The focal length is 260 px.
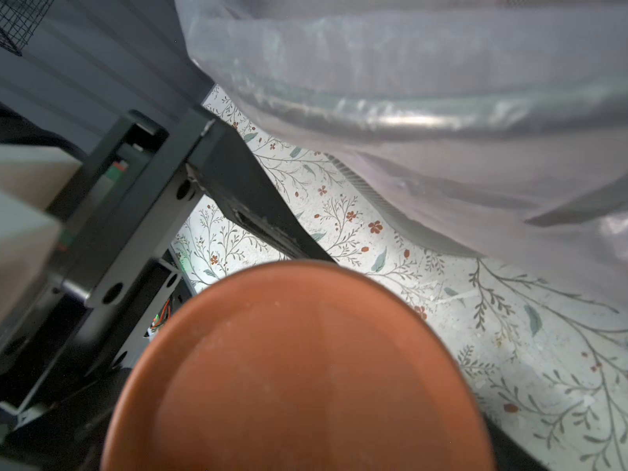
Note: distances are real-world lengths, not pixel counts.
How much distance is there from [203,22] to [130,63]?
0.56m

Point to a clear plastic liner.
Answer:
[465,102]

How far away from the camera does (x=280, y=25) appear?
0.07 meters

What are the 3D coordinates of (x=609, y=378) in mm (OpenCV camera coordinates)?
(243, 110, 233)

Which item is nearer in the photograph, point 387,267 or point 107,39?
point 387,267

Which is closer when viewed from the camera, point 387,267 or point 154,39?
point 387,267

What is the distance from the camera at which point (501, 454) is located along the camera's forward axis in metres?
0.06

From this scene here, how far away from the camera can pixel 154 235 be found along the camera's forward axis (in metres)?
0.09

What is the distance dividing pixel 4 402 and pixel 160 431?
0.07 m

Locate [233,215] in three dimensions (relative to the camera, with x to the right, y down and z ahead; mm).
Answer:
(-33, -8, 104)

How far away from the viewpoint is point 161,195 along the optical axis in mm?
84

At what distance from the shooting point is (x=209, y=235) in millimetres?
463

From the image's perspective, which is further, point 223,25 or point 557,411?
point 557,411

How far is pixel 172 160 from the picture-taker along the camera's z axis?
8.2 centimetres

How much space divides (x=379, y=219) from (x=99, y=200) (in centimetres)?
30.3

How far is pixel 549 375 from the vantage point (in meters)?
0.25

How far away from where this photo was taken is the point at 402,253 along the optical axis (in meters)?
0.32

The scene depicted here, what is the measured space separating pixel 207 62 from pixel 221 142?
0.077ft
